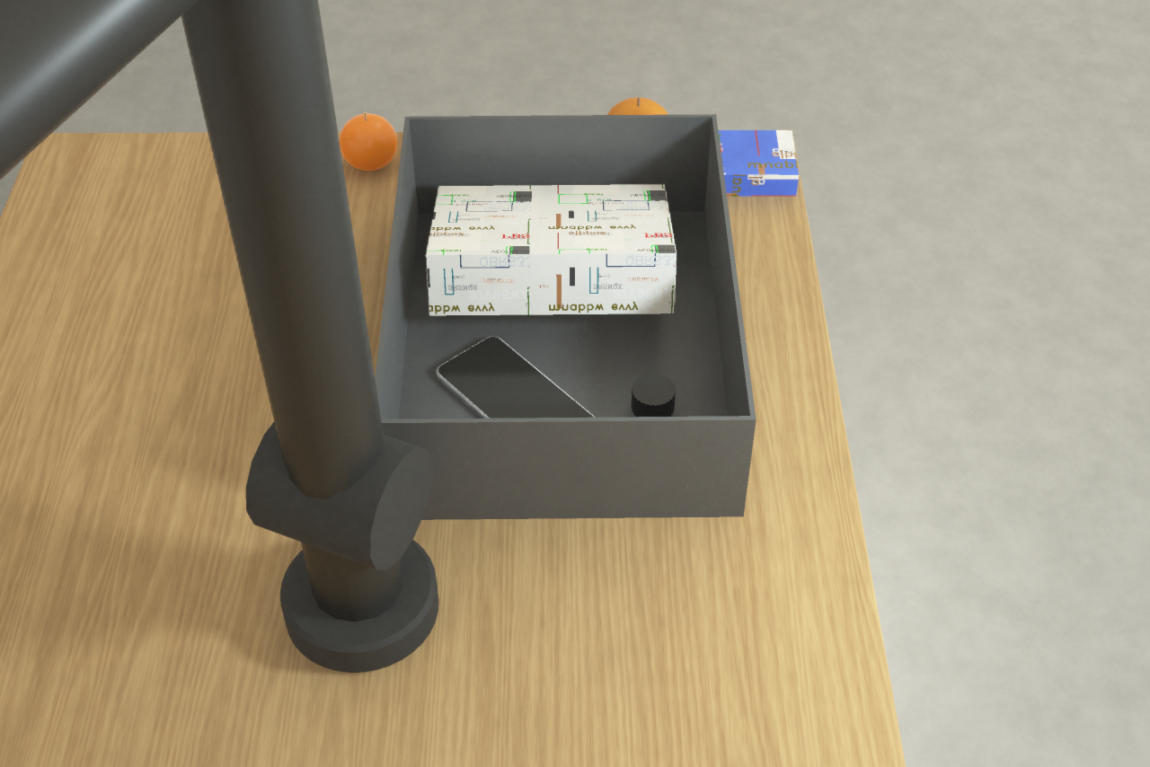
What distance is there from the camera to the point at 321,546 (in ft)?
3.409

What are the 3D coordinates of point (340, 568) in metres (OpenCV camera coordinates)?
(-0.170, 0.135, 1.070)

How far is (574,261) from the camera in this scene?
51.39 inches

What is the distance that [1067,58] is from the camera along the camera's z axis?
3.158 metres

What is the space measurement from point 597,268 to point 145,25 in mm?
681

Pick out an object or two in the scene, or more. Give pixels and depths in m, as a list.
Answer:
- cap (653, 396): 1.293 m

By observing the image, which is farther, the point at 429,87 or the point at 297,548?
the point at 429,87

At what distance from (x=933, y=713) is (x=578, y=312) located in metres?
1.017

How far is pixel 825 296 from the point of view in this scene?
103.86 inches

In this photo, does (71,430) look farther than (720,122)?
No

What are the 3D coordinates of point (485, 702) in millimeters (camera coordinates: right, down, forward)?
(-67, 240, 1109)

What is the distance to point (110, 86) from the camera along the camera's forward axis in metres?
3.089

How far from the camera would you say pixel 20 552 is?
1.207m

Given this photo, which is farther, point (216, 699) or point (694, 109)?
point (694, 109)

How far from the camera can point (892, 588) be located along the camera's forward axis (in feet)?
7.200

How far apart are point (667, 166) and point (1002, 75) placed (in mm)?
1890

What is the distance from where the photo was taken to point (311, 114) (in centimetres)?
79.4

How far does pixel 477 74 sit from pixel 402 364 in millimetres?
1893
